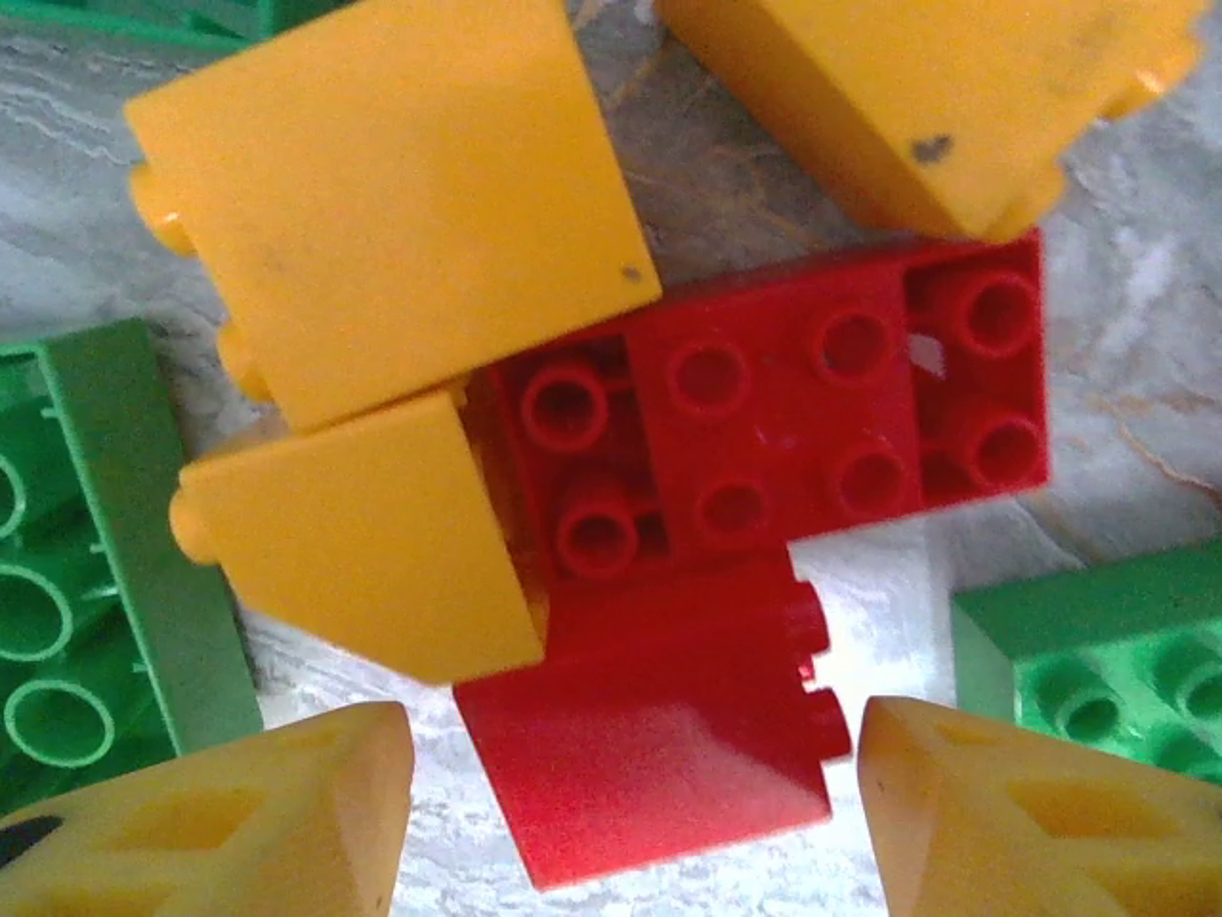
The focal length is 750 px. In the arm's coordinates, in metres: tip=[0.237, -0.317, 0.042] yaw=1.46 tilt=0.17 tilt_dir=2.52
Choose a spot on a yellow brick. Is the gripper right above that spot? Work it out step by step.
Yellow brick: at (392, 182)
Where the gripper would land: (630, 741)
Gap right in the picture: about -0.021 m
Gap up in the picture: about 0.065 m
Picture right, in the arm's axes = (cos(yaw), sin(yaw)) = (cos(1.46), sin(1.46)) = (0.111, 0.994)
Picture up, in the arm's axes = (-sin(yaw), cos(yaw)) = (-0.994, 0.111)
Move = gap right * picture right + gap up * picture up = -0.021 * (0.111, 0.994) + 0.065 * (-0.994, 0.111) = (-0.067, -0.014) m
Goal = tip + move = (0.237, -0.317) + (-0.067, -0.014) = (0.170, -0.331) m
Distance to move = sqrt((-0.067)^2 + (-0.014)^2) = 0.068 m
Lined up (within 0.02 m)? 0.068 >= 0.02, so no
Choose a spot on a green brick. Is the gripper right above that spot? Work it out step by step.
Green brick: at (125, 677)
Where the gripper would land: (630, 741)
Gap right in the picture: about -0.065 m
Gap up in the picture: about 0.006 m
Picture right, in the arm's axes = (cos(yaw), sin(yaw)) = (cos(1.46), sin(1.46)) = (0.111, 0.994)
Picture up, in the arm's axes = (-sin(yaw), cos(yaw)) = (-0.994, 0.111)
Move = gap right * picture right + gap up * picture up = -0.065 * (0.111, 0.994) + 0.006 * (-0.994, 0.111) = (-0.013, -0.064) m
Goal = tip + move = (0.237, -0.317) + (-0.013, -0.064) = (0.224, -0.381) m
Distance to move = sqrt((-0.013)^2 + (-0.064)^2) = 0.065 m
Lined up (within 0.02 m)? 0.065 >= 0.02, so no
